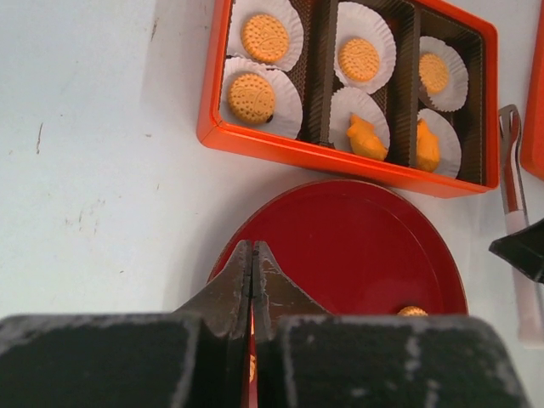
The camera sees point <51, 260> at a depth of 10.8 inches.
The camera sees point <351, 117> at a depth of 15.5 inches.
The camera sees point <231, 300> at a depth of 3.4 inches.
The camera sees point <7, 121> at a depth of 10.7 inches.
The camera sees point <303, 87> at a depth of 14.7 inches.
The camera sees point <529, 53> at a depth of 21.6 inches.
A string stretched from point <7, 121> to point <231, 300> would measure 11.2 inches.
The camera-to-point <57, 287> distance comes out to 10.8 inches.
